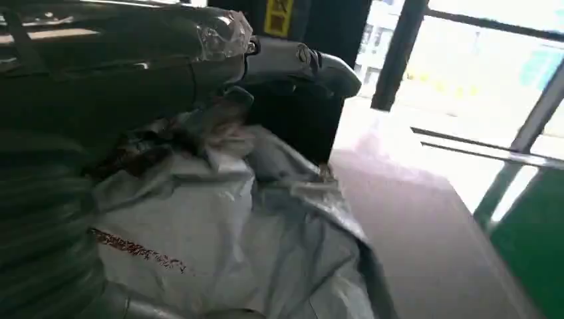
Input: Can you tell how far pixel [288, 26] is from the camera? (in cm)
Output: 19.2 cm
